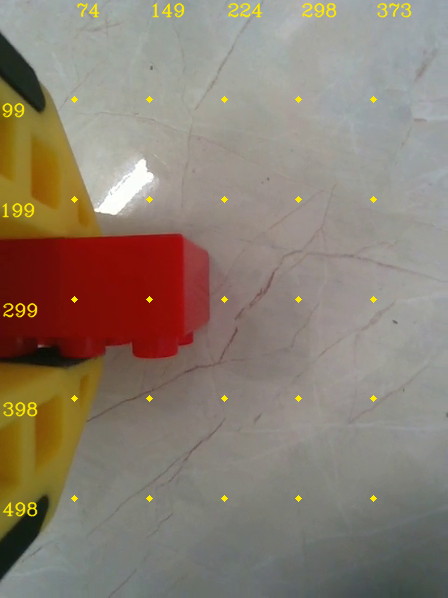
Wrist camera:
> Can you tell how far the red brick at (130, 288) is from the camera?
Around 6.7 cm.
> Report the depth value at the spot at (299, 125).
Depth: 9.8 cm.
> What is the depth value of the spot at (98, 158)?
The depth is 10.5 cm.
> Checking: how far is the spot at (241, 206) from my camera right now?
9.9 cm, roughly.
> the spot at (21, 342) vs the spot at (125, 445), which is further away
That's the spot at (125, 445).
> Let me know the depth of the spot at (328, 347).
Looks like 9.3 cm.
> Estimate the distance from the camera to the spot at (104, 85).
The camera is 10.6 cm from the spot at (104, 85).
